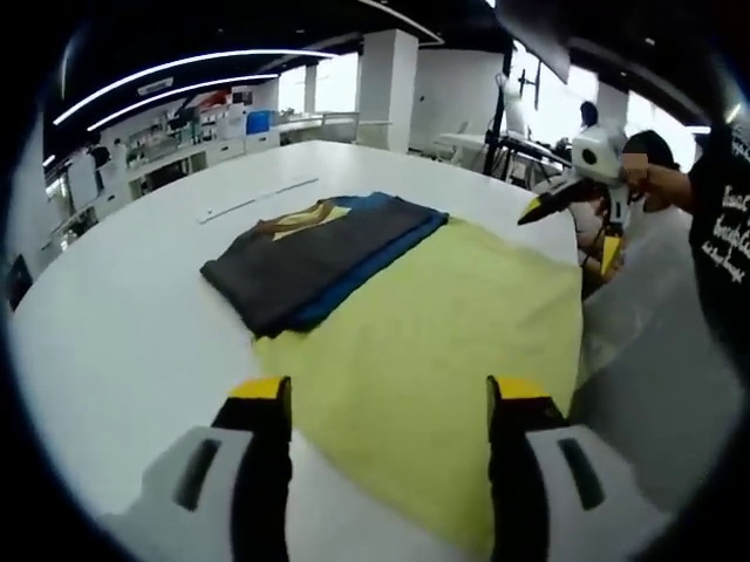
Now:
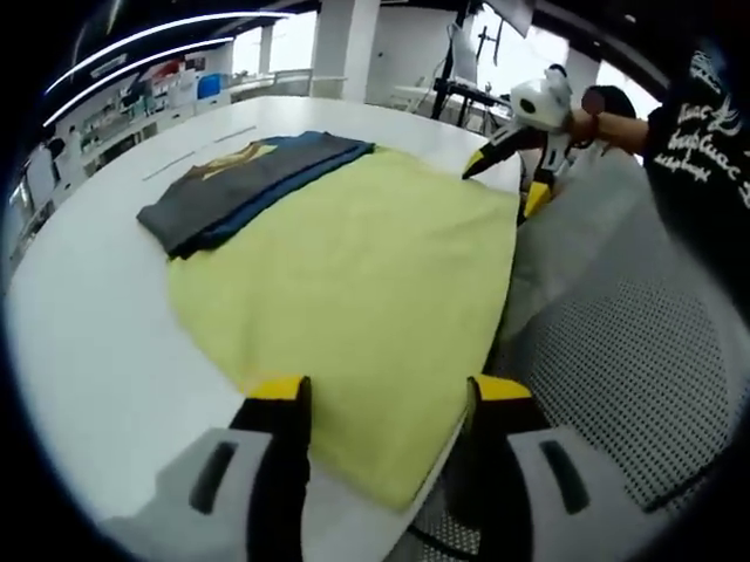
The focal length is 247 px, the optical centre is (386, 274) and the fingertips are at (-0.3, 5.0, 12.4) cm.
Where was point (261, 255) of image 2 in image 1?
[361, 346]
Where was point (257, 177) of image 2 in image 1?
[340, 250]
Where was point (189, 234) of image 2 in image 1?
[276, 313]
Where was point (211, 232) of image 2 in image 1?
[303, 314]
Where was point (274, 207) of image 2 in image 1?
[364, 288]
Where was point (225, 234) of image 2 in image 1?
[317, 318]
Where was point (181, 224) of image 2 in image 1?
[262, 296]
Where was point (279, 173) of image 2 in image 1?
[363, 248]
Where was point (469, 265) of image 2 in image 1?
[546, 353]
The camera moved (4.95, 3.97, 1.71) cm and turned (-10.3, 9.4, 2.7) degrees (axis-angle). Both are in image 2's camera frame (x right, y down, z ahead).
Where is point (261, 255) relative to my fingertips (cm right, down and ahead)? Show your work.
Match in image 1: (361, 346)
Lens distortion: too large to triangulate
Estimated depth: about 17.8 cm
Right of the camera: about -9.9 cm
Down from the camera: about -1.5 cm
Offset = (right, down, depth) - fingertips = (-9.9, -1.5, 17.8) - (-0.3, 5.0, 12.4) = (-9.6, -6.5, 5.4) cm
Between the fingers? no
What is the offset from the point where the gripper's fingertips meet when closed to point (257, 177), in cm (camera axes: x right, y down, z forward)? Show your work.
Match in image 1: (340, 250)
Lens distortion: too large to triangulate
Estimated depth: about 25.3 cm
Right of the camera: about -15.6 cm
Down from the camera: about -11.8 cm
Offset = (right, down, depth) - fingertips = (-15.6, -11.8, 25.3) - (-0.3, 5.0, 12.4) = (-15.3, -16.8, 12.9) cm
Between the fingers? no
